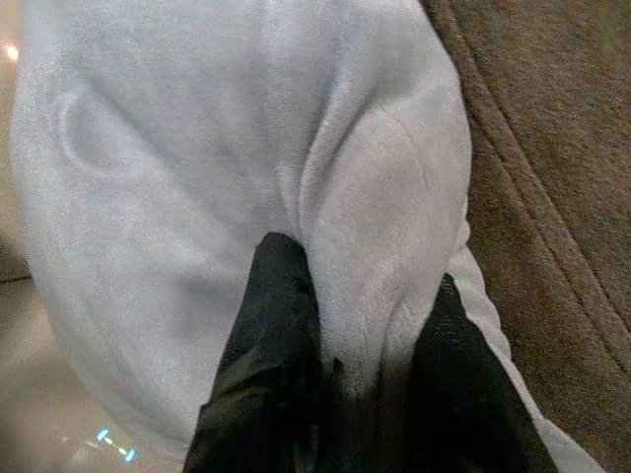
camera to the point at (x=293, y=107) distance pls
Approximately 73mm.
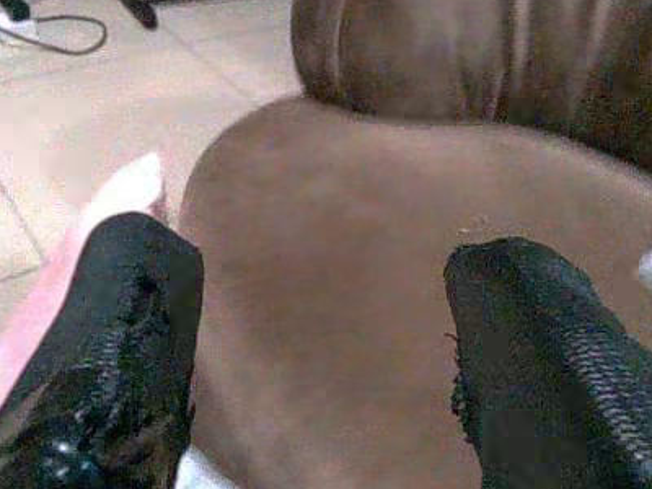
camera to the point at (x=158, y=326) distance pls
Approximately 73mm.
